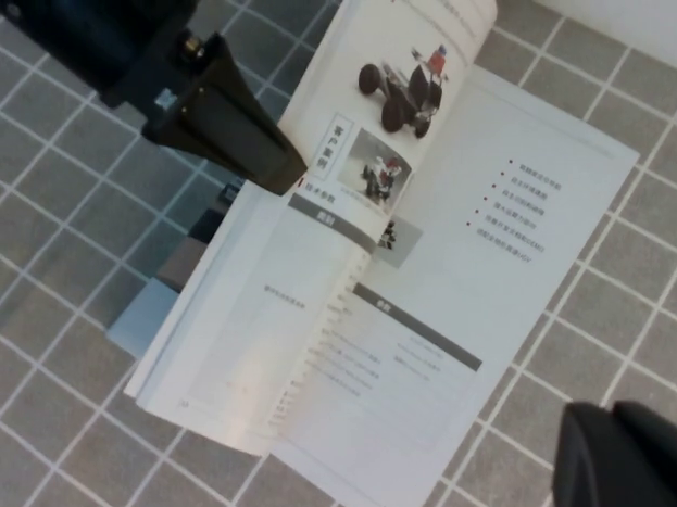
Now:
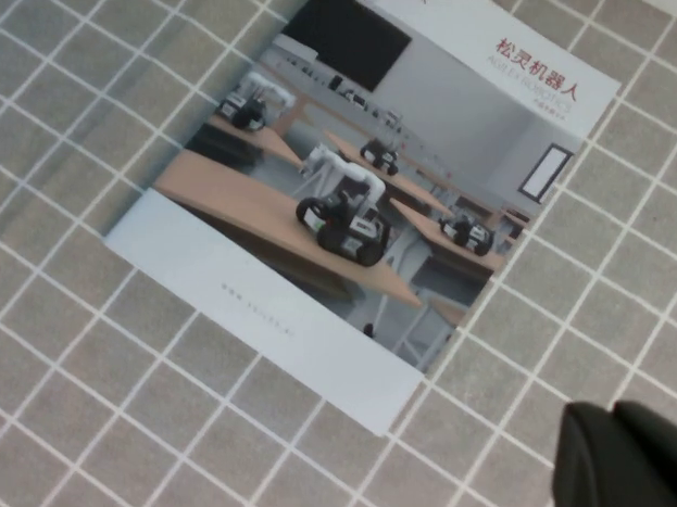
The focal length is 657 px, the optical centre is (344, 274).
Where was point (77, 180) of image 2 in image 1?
[80, 270]
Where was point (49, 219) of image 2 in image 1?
[51, 312]
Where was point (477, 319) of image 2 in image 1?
[499, 411]
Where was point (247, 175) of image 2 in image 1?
hidden
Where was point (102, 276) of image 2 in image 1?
[104, 370]
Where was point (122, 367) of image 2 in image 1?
[122, 468]
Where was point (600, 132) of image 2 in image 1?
[625, 206]
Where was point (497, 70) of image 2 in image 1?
[512, 143]
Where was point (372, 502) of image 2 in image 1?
out of view
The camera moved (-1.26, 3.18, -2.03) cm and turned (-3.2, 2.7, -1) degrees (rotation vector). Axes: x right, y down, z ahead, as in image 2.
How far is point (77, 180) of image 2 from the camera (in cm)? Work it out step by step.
In image 1: (80, 270)
Lens distortion: small
Corrected for the turn = (80, 270) rotated by (3.2, -2.7, 1) degrees = (43, 228)
Shift in y = 228 - 180 = 48 px
Pixels from centre = 228 - 274 = -46 px
Depth = (focal length * move down - pixels from centre * move ahead) / shift = (657 * 3.18 - (-46) * (-2.03)) / 48 = (2089.26 - 93.38) / 48 = 1995.88 / 48 = 41.6 cm
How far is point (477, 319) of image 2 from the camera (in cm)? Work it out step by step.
In image 1: (499, 411)
Lens distortion: small
Corrected for the turn = (499, 411) rotated by (3.2, -2.7, 1) degrees = (463, 374)
Shift in y = 374 - 319 = 55 px
Pixels from centre = 374 - 274 = 100 px
Depth = (focal length * move down - pixels from centre * move ahead) / shift = (657 * 3.18 - 100 * (-2.03)) / 55 = (2089.26 - (-203)) / 55 = 2292.26 / 55 = 41.7 cm
